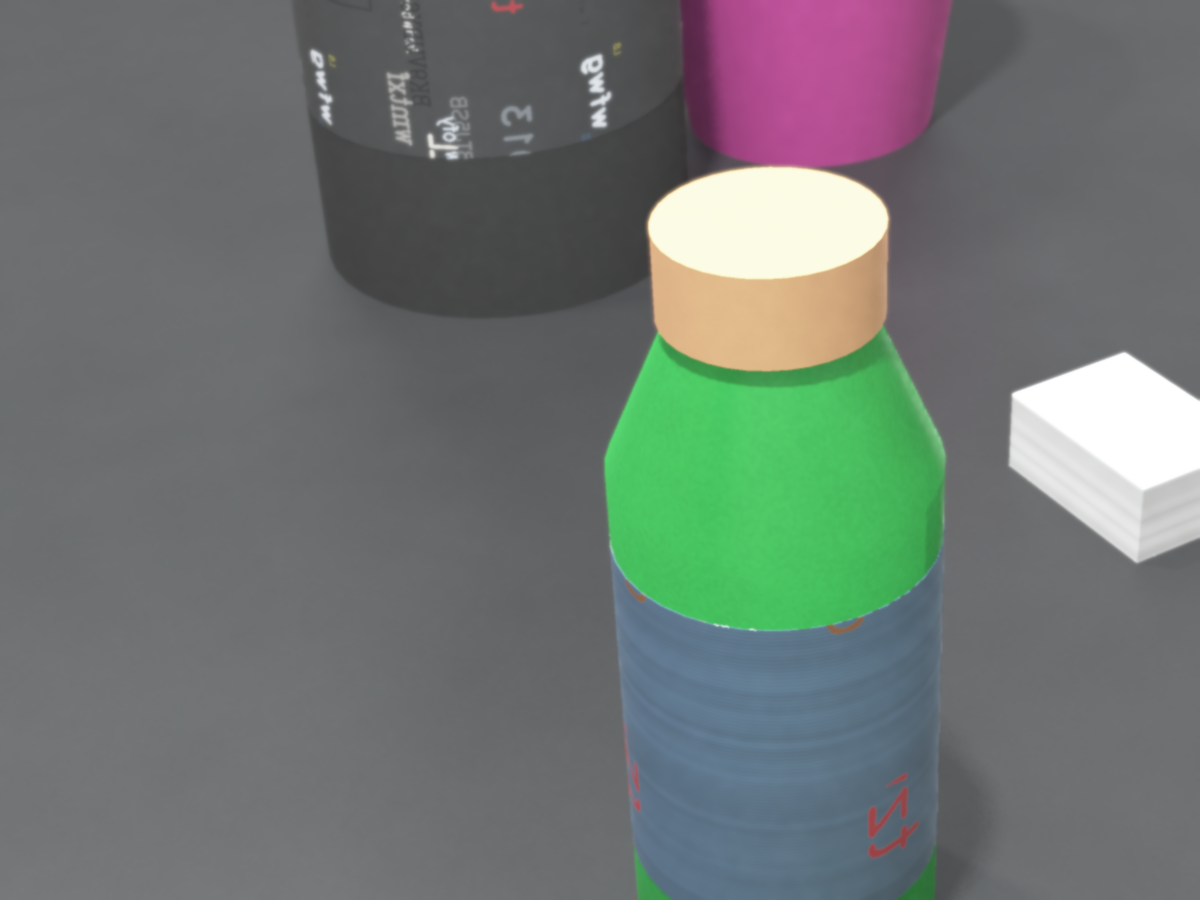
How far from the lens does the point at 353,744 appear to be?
14.87 inches

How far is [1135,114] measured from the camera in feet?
1.851

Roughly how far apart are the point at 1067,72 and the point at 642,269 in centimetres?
15.3

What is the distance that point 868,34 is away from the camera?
0.528 metres

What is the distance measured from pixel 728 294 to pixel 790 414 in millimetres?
18

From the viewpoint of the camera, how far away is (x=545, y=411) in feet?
1.520

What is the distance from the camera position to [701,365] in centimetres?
27.7

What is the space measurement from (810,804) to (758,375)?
6.4 cm

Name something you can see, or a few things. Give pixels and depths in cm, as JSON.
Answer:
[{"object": "block", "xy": [1114, 453], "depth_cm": 40.7}]

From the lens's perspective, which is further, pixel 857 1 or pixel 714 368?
pixel 857 1

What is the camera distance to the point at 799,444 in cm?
27.5

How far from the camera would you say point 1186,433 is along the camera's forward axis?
41.1 centimetres

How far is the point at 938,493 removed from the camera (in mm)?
289

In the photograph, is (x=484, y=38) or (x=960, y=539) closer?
(x=960, y=539)

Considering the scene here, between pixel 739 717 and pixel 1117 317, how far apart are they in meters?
0.219

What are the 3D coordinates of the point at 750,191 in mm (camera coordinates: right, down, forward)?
(19, -33, 284)

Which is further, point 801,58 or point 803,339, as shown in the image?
point 801,58

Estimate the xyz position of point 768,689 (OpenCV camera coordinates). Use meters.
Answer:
(0.022, 0.032, 0.290)
